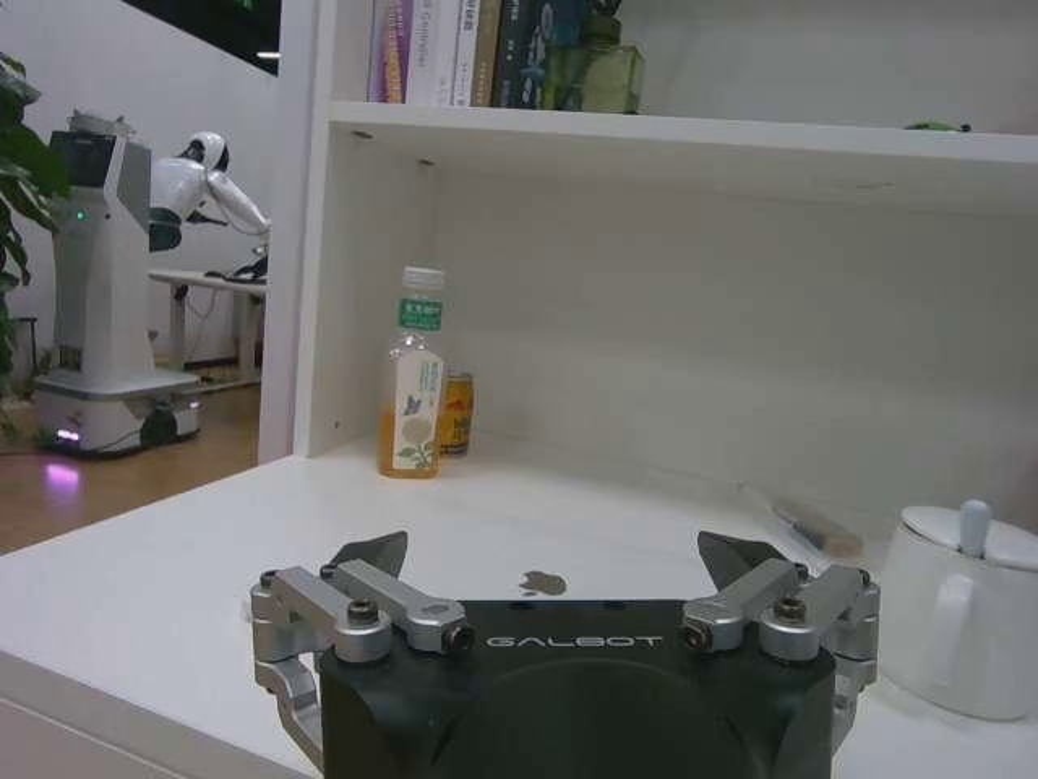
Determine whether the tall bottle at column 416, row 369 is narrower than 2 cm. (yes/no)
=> No
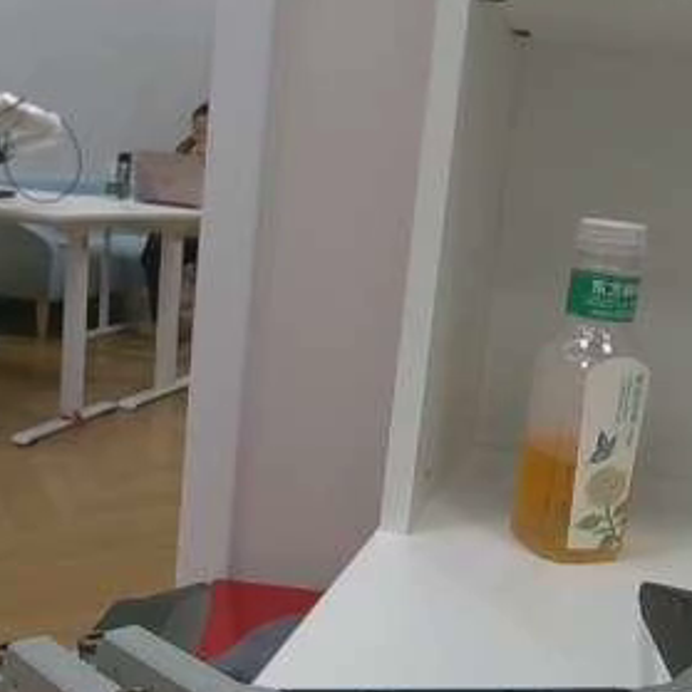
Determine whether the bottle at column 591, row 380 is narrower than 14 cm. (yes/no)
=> Yes
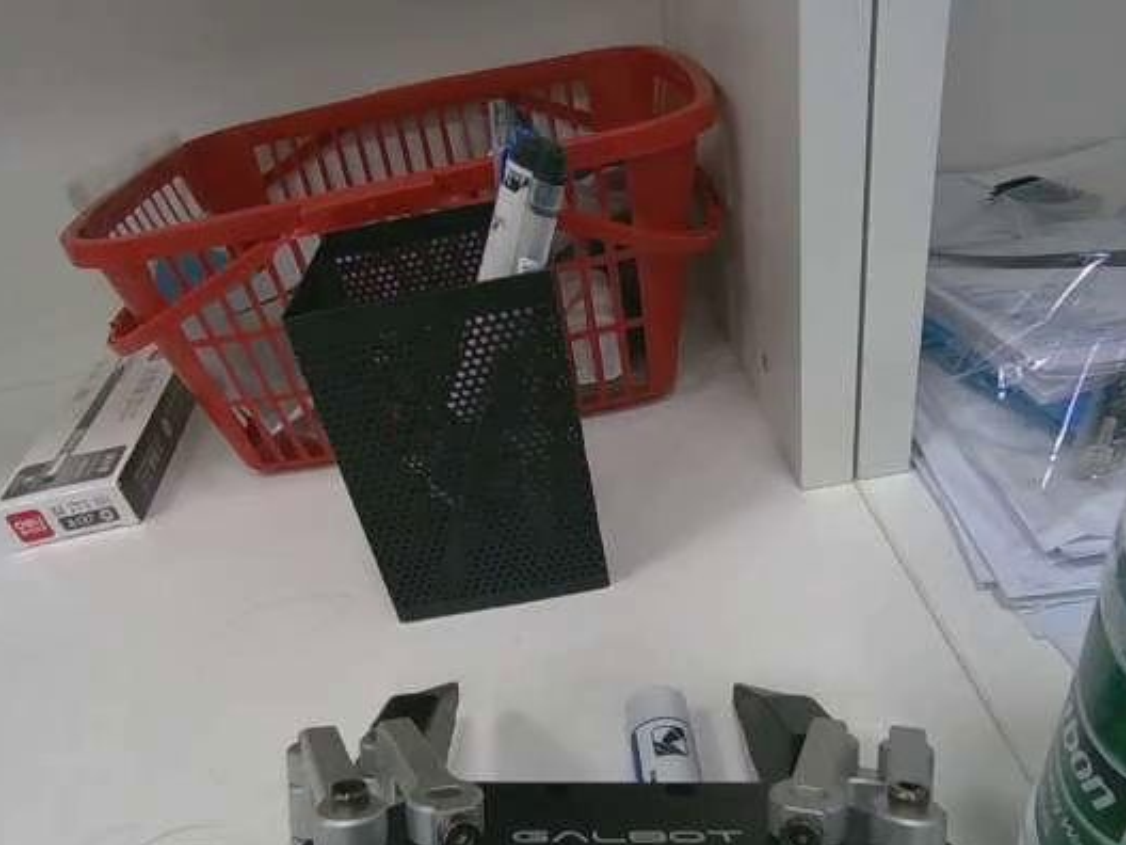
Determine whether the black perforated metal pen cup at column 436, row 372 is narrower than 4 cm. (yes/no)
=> No
